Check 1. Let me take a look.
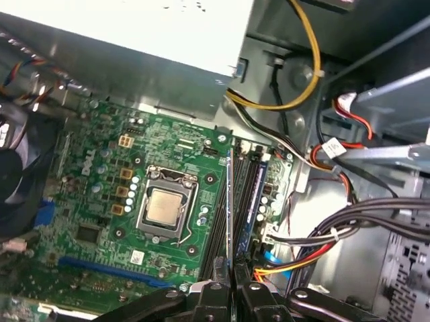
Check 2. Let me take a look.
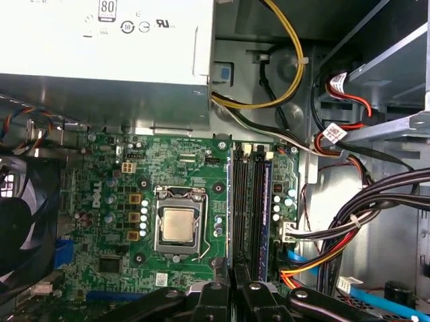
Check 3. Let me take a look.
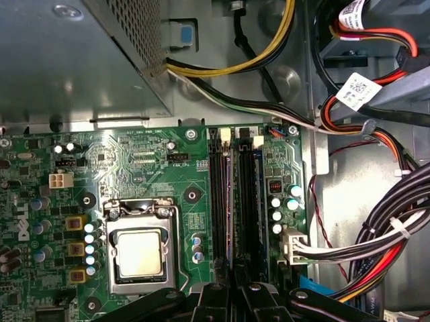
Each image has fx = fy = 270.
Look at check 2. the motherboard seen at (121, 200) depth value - 10.5 inches
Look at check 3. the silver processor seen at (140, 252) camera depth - 7.2 inches
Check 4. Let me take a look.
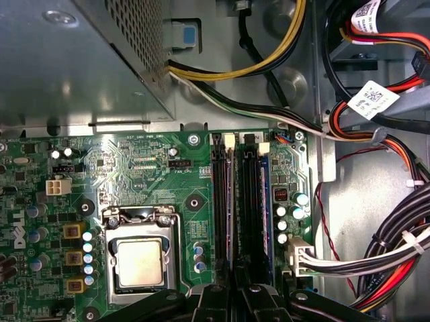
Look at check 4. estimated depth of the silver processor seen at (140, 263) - 7.0 inches
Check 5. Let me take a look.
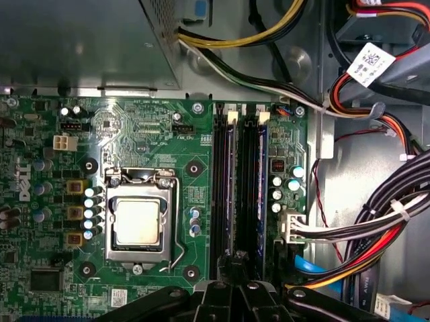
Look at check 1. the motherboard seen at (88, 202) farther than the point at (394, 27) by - 2.4 inches
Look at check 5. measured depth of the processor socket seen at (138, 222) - 7.3 inches
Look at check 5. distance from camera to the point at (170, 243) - 7.3 inches
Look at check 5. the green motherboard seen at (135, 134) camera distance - 7.5 inches
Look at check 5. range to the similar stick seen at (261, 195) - 6.8 inches
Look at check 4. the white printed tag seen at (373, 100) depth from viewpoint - 4.4 inches
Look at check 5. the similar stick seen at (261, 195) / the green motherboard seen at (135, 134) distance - 3.8 inches
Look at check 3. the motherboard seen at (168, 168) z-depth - 7.5 inches
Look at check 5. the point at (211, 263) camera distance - 7.4 inches
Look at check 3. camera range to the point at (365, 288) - 5.5 inches
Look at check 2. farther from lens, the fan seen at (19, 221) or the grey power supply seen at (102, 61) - the fan
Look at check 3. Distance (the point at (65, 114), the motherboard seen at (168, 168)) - 3.0 inches
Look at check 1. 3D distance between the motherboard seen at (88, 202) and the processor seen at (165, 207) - 3.0 inches
